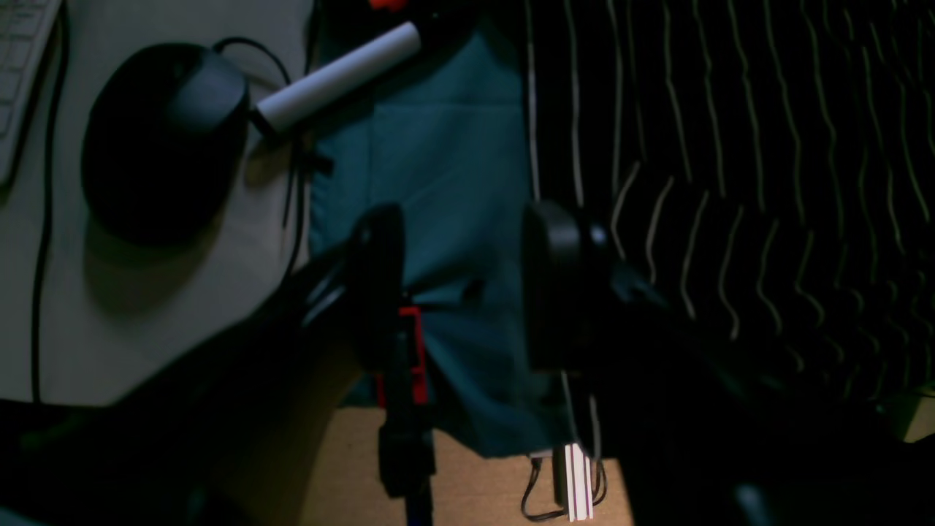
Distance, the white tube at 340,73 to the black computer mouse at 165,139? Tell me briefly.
Roughly 3.7 inches in a straight line.
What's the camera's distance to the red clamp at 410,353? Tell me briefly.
It's about 8.7 inches away.
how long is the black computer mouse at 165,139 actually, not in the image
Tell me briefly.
4.3 inches end to end.
